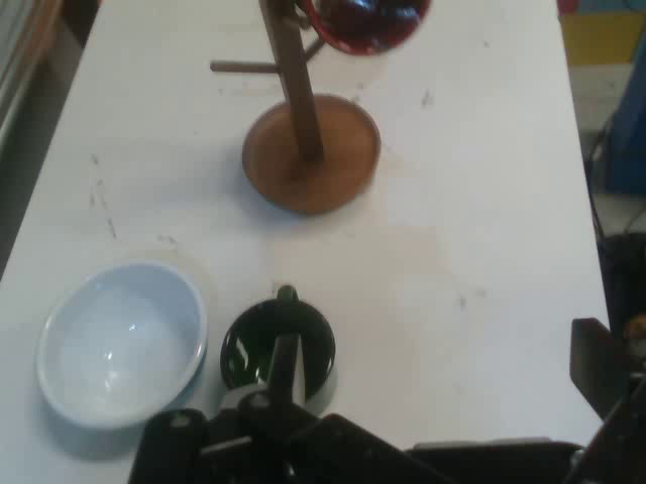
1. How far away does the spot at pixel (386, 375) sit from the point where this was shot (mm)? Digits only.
538
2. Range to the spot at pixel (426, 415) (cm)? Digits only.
52
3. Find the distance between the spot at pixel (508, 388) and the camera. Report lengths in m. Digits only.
0.52
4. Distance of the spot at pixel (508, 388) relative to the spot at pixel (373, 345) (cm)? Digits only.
12
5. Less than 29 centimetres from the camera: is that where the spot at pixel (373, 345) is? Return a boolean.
False
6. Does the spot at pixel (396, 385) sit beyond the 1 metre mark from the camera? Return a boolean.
False
